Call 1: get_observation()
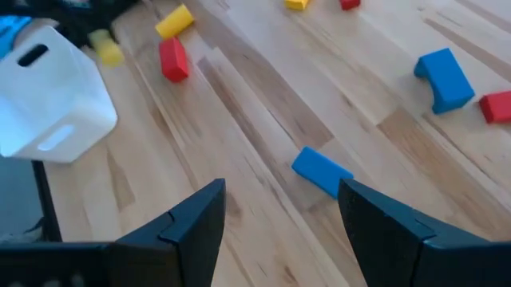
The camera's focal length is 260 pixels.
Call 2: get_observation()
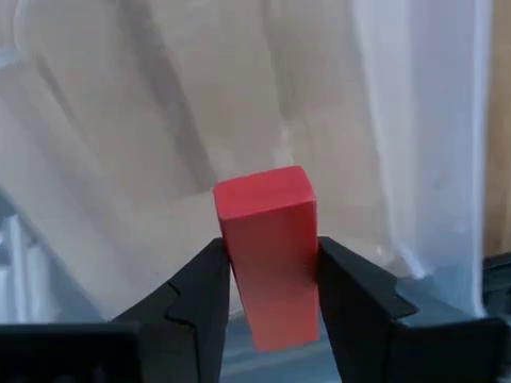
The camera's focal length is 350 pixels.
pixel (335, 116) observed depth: 142 mm
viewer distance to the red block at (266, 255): 94 mm
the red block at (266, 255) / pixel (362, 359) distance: 34 mm
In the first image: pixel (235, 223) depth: 316 mm
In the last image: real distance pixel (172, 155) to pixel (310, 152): 59 mm
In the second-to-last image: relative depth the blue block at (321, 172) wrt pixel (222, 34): -136 mm
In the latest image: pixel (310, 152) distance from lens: 150 mm
